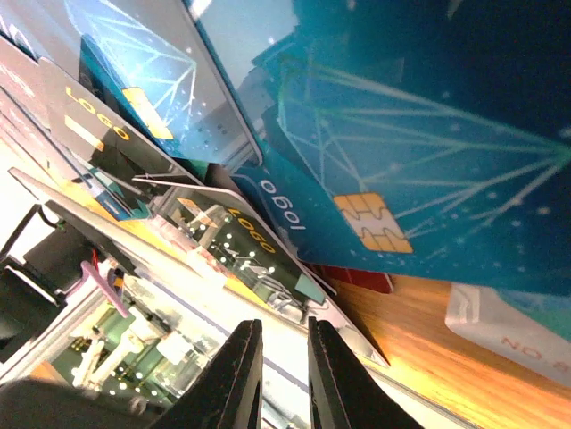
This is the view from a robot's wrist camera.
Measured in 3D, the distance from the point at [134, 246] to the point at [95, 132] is 21.9 cm.
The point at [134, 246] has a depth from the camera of 28.8 cm.
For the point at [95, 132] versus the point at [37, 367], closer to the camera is the point at [95, 132].
